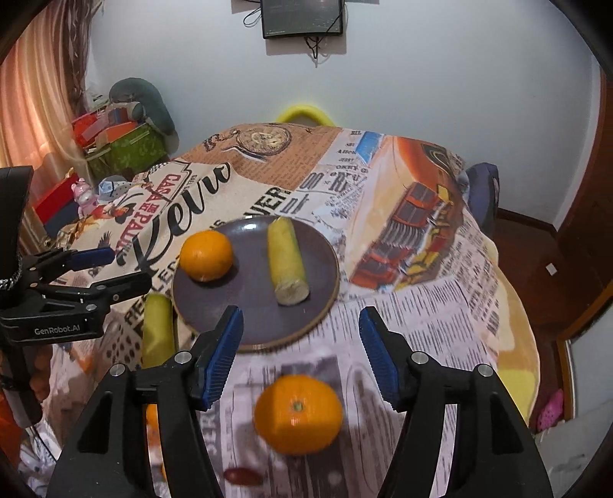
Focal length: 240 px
Is it the dark round plate at pixel (249, 310) or the loose orange at pixel (299, 414) that's farther from the camera?
A: the loose orange
B: the dark round plate
B
Is pixel (230, 140) farther from the camera than the printed cloth at pixel (420, 298)?
A: Yes
B: No
A
Taking pixel (246, 365) as the closer one, how much farther is pixel (180, 151)?
A: 47 inches
B: 179 inches
C: 347 inches
D: 92 inches
A
Say which is nearer to the lens: pixel (358, 183) or pixel (343, 148).
A: pixel (358, 183)
B: pixel (343, 148)
A
Which is the more faraway one, pixel (194, 265) or pixel (440, 149)?
A: pixel (194, 265)
B: pixel (440, 149)
B
I want to know how far the printed cloth at pixel (420, 298) is from the loose orange at pixel (299, 414).
A: 7 inches
B: 15 inches
A
